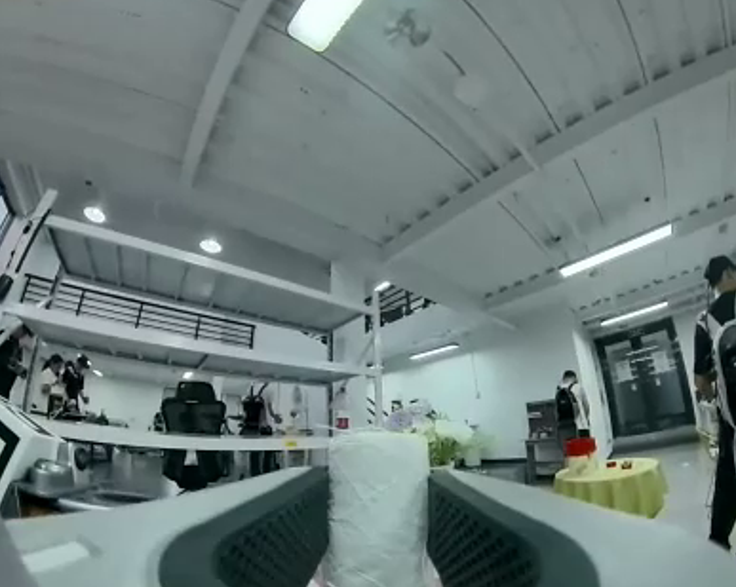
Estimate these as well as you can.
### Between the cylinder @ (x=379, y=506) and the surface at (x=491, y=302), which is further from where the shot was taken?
the surface at (x=491, y=302)

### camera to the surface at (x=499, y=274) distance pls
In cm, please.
360.3 cm

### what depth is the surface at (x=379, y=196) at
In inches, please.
98.3 in

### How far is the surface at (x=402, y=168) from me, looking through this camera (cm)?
220.5 cm

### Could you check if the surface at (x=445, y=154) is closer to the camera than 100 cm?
no

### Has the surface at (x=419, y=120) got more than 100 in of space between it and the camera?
no

